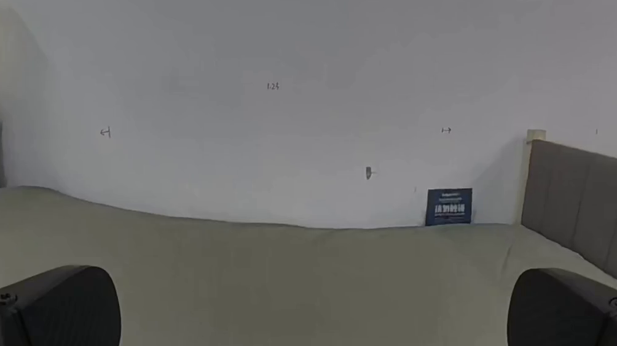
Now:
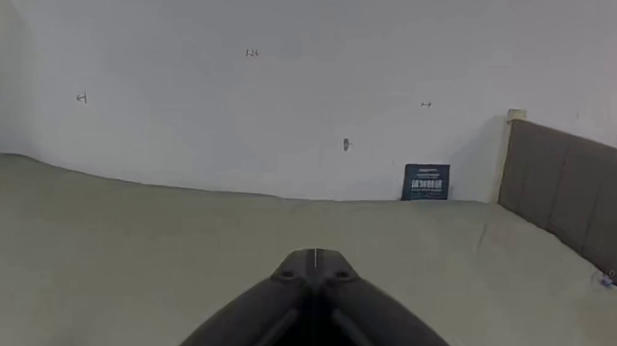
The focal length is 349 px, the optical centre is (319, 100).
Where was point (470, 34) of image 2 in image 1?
[486, 58]
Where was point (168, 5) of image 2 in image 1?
[188, 41]
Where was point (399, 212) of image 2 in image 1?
[425, 238]
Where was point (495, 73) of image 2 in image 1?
[513, 94]
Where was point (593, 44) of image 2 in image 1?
[607, 58]
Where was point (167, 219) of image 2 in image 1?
[193, 252]
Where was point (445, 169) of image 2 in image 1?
[468, 192]
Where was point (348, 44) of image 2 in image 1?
[366, 74]
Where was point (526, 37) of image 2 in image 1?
[541, 57]
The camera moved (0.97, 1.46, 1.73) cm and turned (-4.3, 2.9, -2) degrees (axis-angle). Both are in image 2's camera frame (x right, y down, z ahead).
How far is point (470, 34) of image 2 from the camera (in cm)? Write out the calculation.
Same point in image 1: (486, 58)
Lens distortion: too large to triangulate
Depth ~ 117.3 cm
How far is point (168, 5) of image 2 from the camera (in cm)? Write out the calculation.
Same point in image 1: (188, 41)
Lens distortion: too large to triangulate
Depth ~ 108.2 cm
